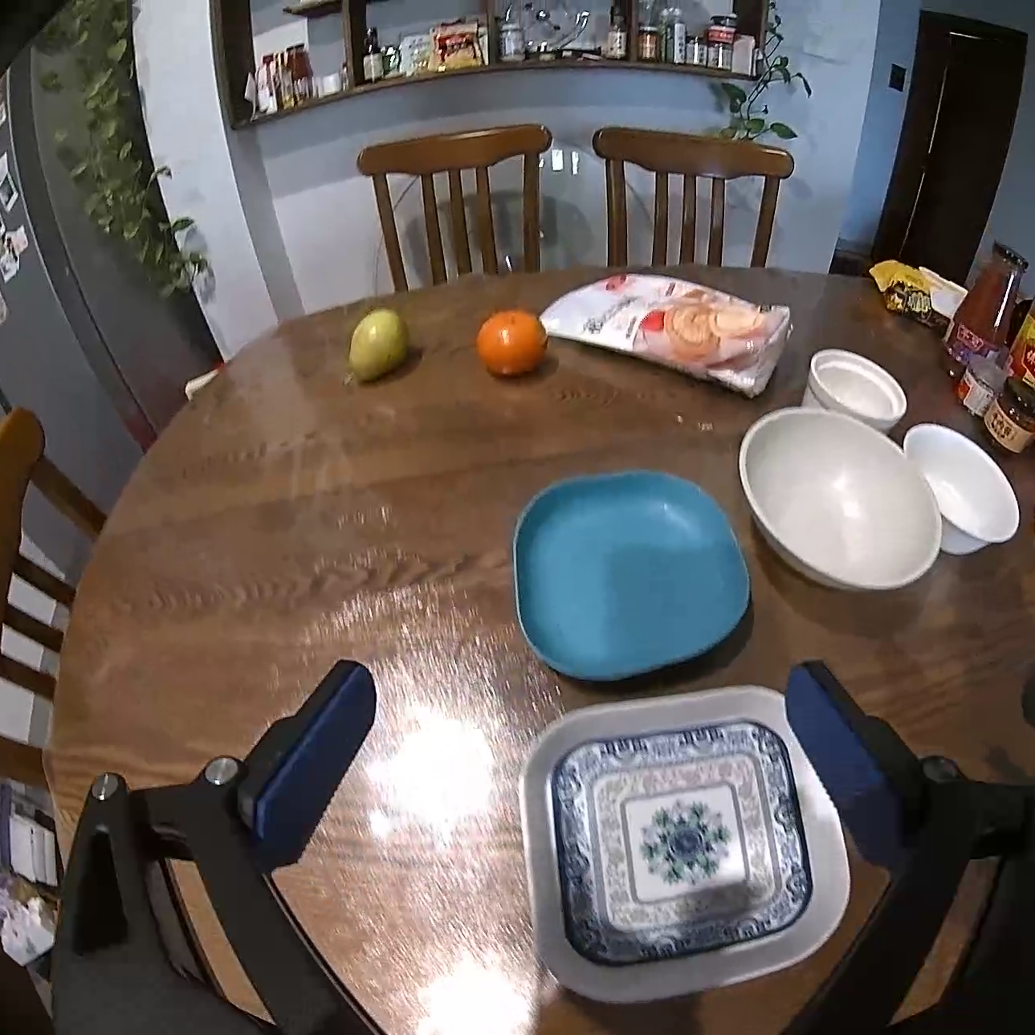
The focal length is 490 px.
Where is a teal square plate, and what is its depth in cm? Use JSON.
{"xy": [629, 575], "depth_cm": 29.6}
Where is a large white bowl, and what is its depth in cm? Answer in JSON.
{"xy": [838, 505], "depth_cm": 32.2}
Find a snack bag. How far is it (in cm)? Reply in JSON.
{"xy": [669, 329], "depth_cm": 39.8}
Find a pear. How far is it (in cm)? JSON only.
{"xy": [377, 344], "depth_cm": 39.1}
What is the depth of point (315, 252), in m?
1.10
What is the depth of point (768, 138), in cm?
103.3
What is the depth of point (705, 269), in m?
0.58
